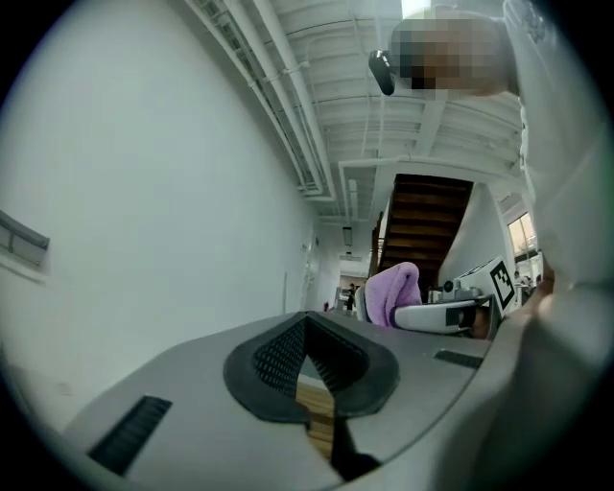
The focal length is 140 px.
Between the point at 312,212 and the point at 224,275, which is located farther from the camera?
the point at 312,212

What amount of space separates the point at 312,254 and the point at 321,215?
2.986ft

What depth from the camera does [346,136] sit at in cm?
143.7

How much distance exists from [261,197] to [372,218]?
226.2cm

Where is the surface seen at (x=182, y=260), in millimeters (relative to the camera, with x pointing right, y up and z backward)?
(-671, -92, -645)

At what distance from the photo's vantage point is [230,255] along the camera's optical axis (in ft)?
3.224

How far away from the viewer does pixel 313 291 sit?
9.564 ft

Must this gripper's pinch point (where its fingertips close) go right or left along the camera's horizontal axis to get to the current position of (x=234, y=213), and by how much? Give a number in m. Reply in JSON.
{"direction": "left", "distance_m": 0.534}

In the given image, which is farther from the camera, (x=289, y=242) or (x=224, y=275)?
(x=289, y=242)

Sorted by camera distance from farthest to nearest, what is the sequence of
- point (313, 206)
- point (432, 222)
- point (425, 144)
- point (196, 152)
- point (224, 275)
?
point (313, 206) > point (432, 222) > point (425, 144) > point (224, 275) > point (196, 152)

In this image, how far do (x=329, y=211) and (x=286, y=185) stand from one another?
147.7 centimetres

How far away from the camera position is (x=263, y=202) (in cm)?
130.1

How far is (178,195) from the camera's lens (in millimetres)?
592

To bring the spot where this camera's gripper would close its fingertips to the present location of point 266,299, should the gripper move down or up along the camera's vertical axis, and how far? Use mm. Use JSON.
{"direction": "down", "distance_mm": 535}

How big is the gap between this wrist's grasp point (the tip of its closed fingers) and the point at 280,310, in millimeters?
1823

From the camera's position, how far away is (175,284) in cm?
59.7

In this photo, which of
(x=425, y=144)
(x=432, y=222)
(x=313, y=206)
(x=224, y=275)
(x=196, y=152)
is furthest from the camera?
(x=313, y=206)

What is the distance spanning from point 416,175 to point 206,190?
89.95 inches

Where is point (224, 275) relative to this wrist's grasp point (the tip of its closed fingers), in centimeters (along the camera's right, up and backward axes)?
(-58.7, -17.4, -81.8)

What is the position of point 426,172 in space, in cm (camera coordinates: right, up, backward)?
(143.3, 85.4, -133.0)

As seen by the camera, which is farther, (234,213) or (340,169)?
(340,169)

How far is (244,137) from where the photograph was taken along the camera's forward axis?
3.121 ft

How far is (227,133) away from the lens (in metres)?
0.805

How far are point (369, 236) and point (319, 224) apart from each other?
144.8 cm

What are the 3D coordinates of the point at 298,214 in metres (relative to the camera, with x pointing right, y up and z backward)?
(-0.108, 0.424, -2.067)

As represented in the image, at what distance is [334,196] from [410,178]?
108.3 centimetres

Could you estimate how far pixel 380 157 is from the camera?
4.814ft
